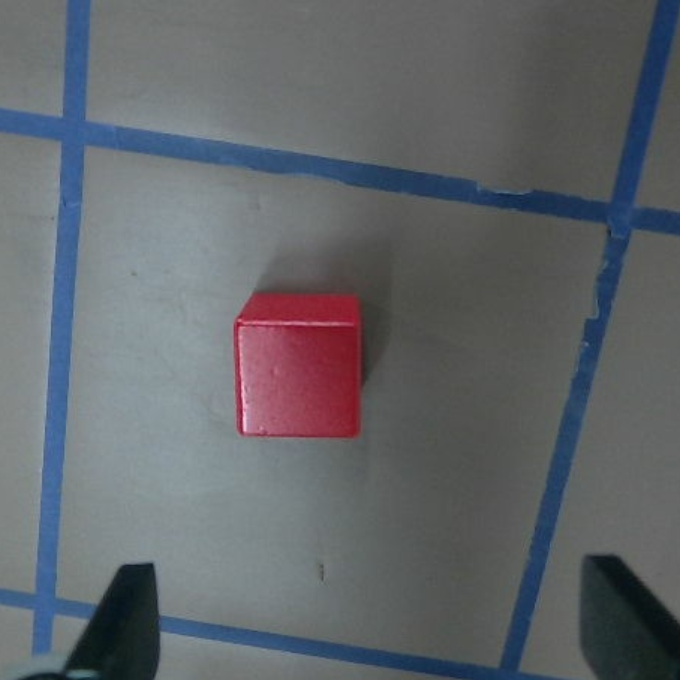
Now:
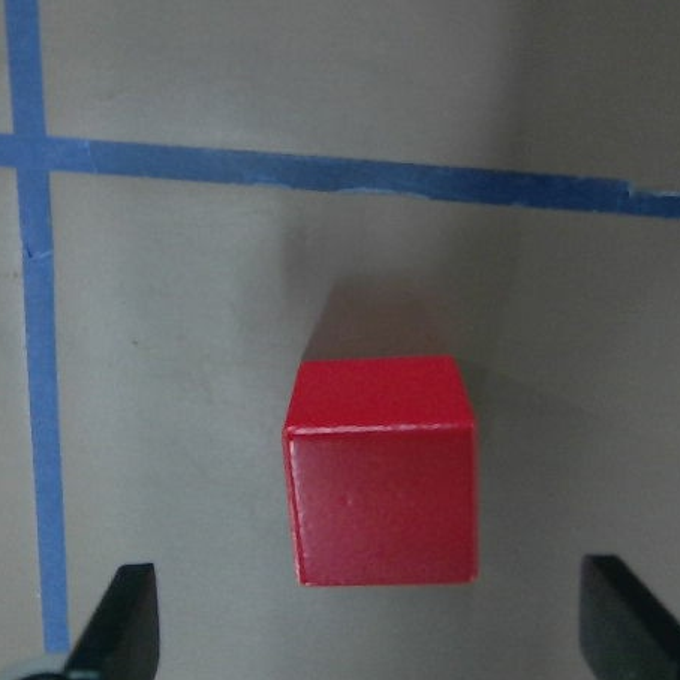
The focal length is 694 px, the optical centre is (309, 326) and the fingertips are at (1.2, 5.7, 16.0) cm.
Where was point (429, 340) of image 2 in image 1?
[342, 284]
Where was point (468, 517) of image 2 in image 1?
[354, 388]
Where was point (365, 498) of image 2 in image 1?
[287, 371]
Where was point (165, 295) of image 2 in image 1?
[158, 240]
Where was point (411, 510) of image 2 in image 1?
[317, 381]
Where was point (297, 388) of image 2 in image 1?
[247, 305]
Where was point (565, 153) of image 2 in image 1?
[436, 159]
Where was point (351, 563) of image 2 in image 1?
[275, 419]
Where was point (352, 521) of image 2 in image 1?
[277, 388]
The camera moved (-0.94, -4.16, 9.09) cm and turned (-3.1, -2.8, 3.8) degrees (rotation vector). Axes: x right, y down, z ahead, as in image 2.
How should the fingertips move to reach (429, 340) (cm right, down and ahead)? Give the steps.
In image 1: (342, 284)
Lens distortion: small
Corrected for the turn = (342, 284) rotated by (3.1, 2.8, -3.8) degrees = (372, 243)
Shift in y = 243 − 340 = -97 px
Pixels from centre = 243 − 326 = -83 px
Depth = (focal length × move down − pixels from centre × move ahead) / shift = (694 × (-4.16) − (-83) × 9.09) / (-97) = (-2887.04 − (-754.47)) / (-97) = -2132.57 / (-97) = 22.0 cm
Right of the camera = (x − centre x) × depth / focal length = (429 − 309) × 22.0 / 694 = 3.8 cm
Down from the camera = (y − centre y) × depth / focal length = (340 − 326) × 22.0 / 694 = 0.4 cm
From the fingertips = (right, down, depth) − fingertips = (3.8, 0.4, 22.0) − (1.2, 5.7, 16.0) = (2.6, -5.3, 6.0) cm
If I closed now, would that point be between the fingertips? no
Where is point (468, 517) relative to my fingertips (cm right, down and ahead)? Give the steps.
In image 1: (354, 388)
Lens distortion: small
Corrected for the turn = (354, 388) rotated by (3.1, 2.8, -3.8) degrees = (391, 346)
Shift in y = 346 − 517 = -171 px
Pixels from centre = 346 − 326 = 20 px
Depth = (focal length × move down − pixels from centre × move ahead) / shift = (694 × (-4.16) − 20 × 9.09) / (-171) = (-2887.04 − 181.8) / (-171) = -3068.84 / (-171) = 17.9 cm
Right of the camera = (x − centre x) × depth / focal length = (468 − 309) × 17.9 / 694 = 4.1 cm
Down from the camera = (y − centre y) × depth / focal length = (517 − 326) × 17.9 / 694 = 4.9 cm
From the fingertips = (right, down, depth) − fingertips = (4.1, 4.9, 17.9) − (1.2, 5.7, 16.0) = (2.9, -0.8, 1.9) cm
If I closed now, would that point be between the fingertips? no
